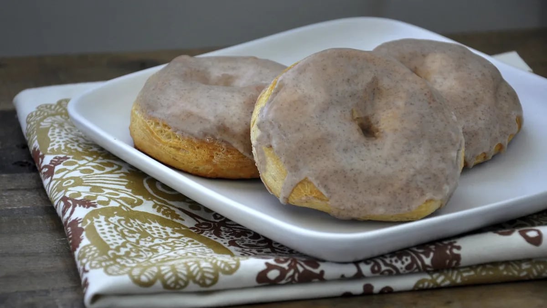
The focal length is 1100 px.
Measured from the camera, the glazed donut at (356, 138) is 45.2 centimeters away.
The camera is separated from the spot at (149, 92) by 52.3 centimeters.
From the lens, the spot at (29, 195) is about 52.0 centimeters away.
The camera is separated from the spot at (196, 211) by 49.6 centimeters.
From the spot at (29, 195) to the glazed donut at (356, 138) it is 16.6 centimeters.
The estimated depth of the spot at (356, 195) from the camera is 44.1 centimeters.
